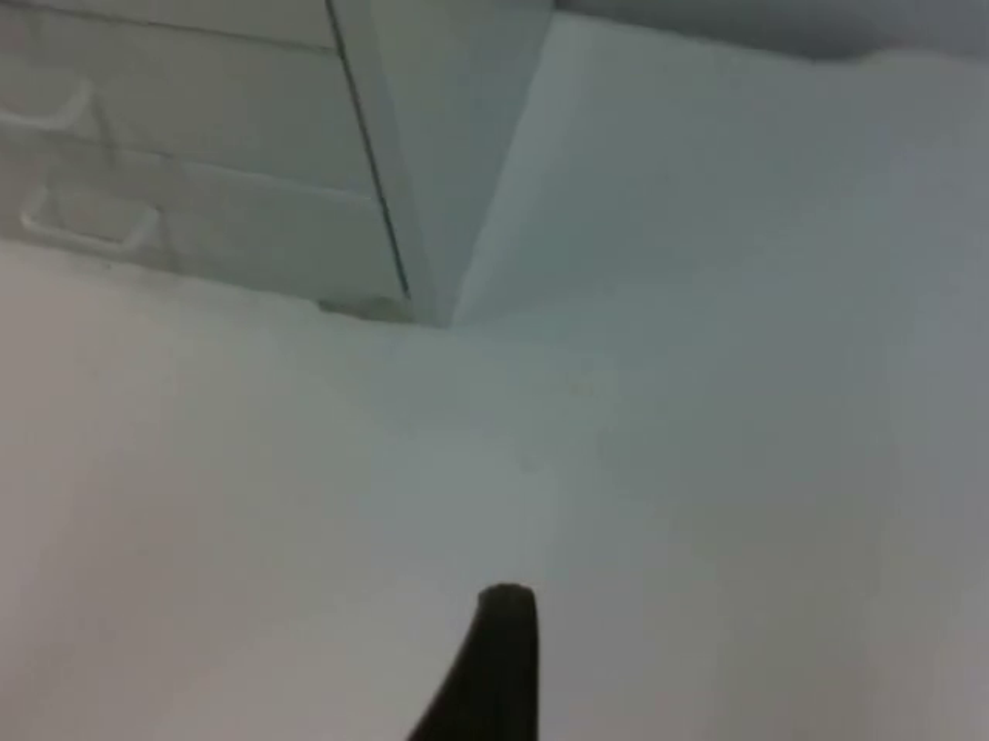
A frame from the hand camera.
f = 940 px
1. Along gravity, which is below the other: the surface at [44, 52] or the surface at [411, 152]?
the surface at [411, 152]
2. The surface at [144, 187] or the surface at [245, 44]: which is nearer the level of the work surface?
the surface at [144, 187]
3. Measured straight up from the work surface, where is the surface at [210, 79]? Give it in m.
around 0.15 m
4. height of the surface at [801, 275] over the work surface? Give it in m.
around 0.00 m
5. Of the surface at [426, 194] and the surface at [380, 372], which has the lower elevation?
the surface at [380, 372]
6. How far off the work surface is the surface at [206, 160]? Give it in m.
around 0.10 m
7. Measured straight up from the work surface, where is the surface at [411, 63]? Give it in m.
around 0.15 m
